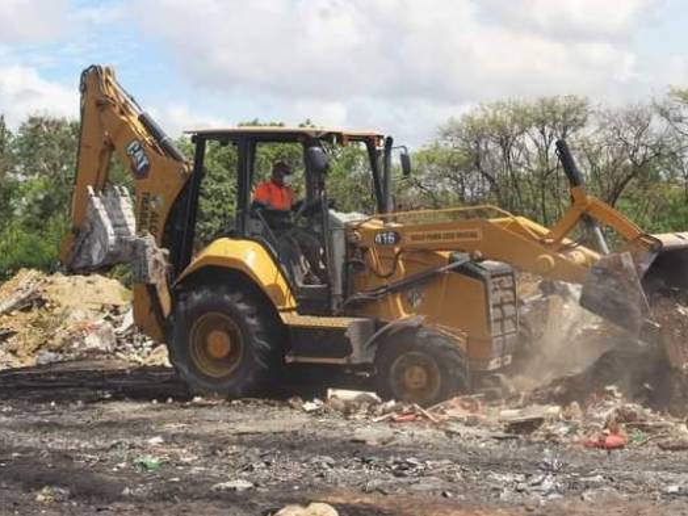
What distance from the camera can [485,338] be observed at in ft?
31.7

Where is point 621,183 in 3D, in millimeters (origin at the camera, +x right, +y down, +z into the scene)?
(5569, -1501, 21483)

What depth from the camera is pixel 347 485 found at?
6697 millimetres

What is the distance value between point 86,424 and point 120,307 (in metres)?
8.80

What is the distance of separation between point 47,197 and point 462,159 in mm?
13784

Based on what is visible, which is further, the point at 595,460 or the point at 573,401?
the point at 573,401

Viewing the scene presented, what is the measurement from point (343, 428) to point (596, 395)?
215cm

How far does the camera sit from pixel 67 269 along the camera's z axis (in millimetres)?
11827

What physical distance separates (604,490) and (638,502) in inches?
12.0

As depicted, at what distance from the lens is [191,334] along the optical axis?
34.8 feet

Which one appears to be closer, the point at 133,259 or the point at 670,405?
the point at 670,405

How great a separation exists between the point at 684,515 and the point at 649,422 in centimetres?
243

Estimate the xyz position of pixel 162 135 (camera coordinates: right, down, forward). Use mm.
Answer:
(-1912, -1285, 11399)

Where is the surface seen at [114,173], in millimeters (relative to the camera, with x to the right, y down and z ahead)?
(-4700, -1725, 22259)

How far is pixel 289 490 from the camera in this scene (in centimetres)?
662

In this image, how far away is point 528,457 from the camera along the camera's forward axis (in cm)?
725

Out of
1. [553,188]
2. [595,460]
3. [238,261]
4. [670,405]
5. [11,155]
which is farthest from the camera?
[11,155]

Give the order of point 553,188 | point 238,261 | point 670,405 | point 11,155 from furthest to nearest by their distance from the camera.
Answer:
point 11,155 > point 553,188 > point 238,261 > point 670,405

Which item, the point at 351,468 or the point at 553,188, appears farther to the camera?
the point at 553,188

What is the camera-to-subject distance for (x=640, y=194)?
21.4 metres

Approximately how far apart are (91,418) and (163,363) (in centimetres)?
520

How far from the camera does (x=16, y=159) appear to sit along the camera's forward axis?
34.3 meters

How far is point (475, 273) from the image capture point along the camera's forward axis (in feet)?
32.2
